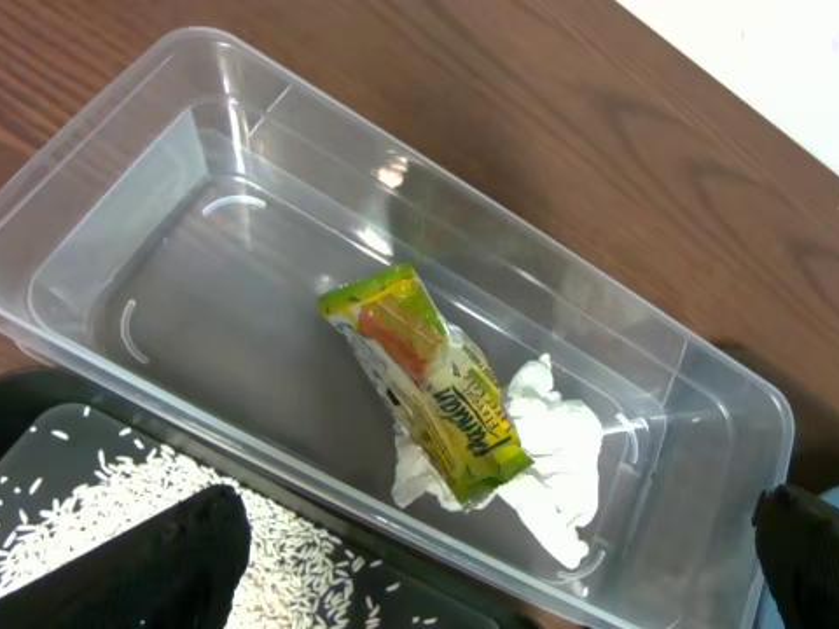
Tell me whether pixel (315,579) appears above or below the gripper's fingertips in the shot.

Pixel (315,579) appears below the gripper's fingertips in the shot.

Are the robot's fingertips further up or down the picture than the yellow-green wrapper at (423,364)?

The robot's fingertips are further down in the picture.

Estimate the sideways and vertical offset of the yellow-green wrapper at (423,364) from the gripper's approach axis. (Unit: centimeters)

You'd move 4 centimeters left and 8 centimeters down.

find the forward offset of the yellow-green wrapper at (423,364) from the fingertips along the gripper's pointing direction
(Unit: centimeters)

That'd be 18 centimeters.

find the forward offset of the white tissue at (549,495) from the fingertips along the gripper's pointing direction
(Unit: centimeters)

That'd be 16 centimeters.

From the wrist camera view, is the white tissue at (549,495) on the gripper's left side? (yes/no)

No.

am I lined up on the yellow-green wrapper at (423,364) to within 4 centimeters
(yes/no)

No.

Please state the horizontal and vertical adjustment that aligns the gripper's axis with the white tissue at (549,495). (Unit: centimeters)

Go 3 centimeters right and 14 centimeters down.

